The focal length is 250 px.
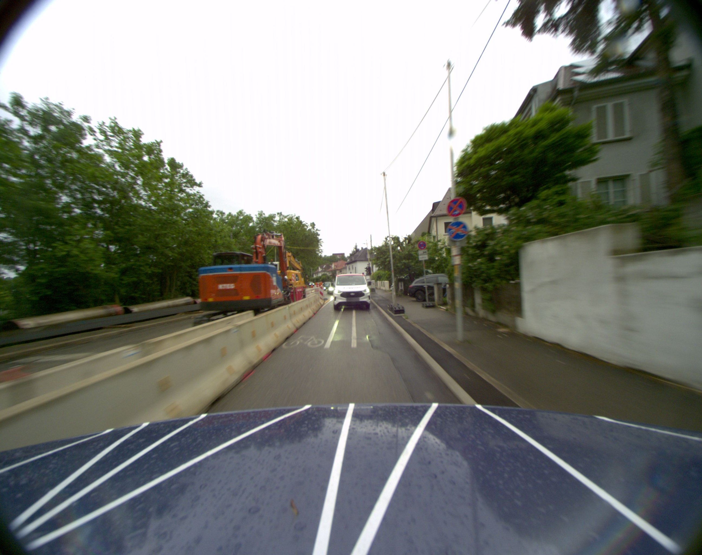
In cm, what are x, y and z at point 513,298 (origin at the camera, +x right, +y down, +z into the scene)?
(368, 41, 563)

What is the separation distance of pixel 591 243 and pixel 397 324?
219 inches

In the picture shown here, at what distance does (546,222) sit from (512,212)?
1867mm

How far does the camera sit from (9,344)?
691 cm

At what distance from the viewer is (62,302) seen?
11079 mm

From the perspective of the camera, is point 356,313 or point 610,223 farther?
point 356,313

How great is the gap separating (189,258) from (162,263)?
1563mm

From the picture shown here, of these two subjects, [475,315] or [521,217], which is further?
[475,315]

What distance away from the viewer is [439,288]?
431 inches

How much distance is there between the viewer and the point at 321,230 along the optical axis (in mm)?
49404

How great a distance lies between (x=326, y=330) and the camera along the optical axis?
8.23 metres

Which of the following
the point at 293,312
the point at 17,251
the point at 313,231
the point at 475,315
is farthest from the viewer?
the point at 313,231

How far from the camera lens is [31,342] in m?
7.38

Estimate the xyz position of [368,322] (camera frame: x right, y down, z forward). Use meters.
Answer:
(0.62, 1.61, 9.33)

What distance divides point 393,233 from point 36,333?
62.2 feet

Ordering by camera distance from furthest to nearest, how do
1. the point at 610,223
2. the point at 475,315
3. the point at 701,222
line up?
1. the point at 475,315
2. the point at 610,223
3. the point at 701,222

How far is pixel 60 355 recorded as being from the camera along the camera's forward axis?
6.67m

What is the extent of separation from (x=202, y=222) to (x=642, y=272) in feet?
74.3

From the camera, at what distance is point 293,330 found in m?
7.71

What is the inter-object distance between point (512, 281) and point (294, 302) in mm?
10400

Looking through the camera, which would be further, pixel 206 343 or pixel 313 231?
pixel 313 231

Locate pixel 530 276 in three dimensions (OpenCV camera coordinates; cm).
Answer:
(365, -8, 505)

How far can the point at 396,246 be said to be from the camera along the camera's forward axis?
65.7 ft
